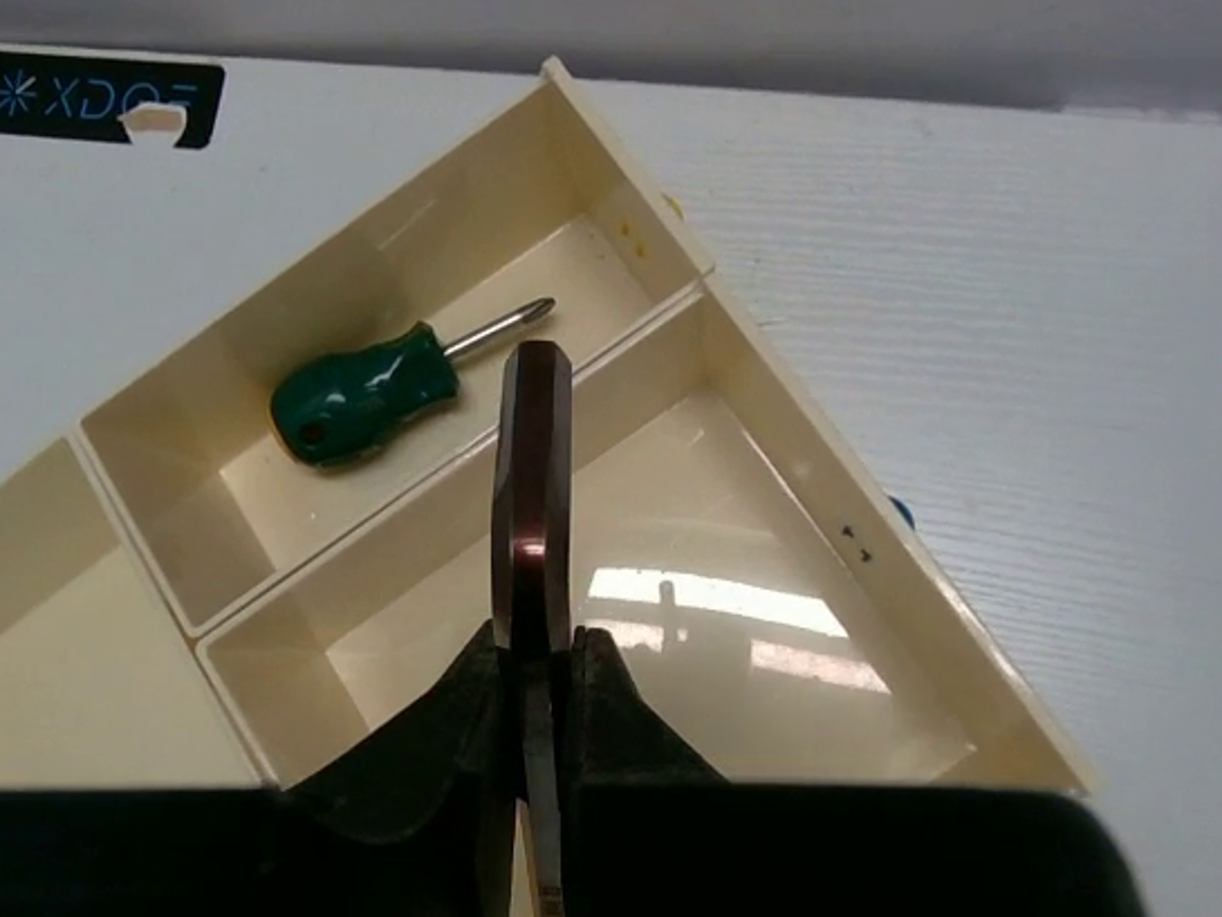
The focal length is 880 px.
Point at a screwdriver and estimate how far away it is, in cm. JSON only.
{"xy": [341, 404], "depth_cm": 27.3}
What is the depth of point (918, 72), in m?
0.29
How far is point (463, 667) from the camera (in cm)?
12.0
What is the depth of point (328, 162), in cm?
32.4
